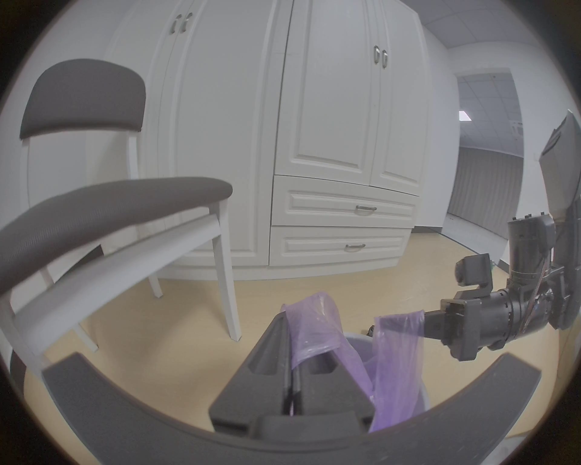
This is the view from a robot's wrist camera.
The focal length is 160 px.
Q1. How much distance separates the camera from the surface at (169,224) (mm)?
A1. 487

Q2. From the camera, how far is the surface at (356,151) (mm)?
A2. 536

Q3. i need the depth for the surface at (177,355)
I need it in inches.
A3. 12

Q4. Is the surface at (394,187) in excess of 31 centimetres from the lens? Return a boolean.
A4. True

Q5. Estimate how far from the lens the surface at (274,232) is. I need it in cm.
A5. 59

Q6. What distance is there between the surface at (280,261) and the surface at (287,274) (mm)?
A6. 92

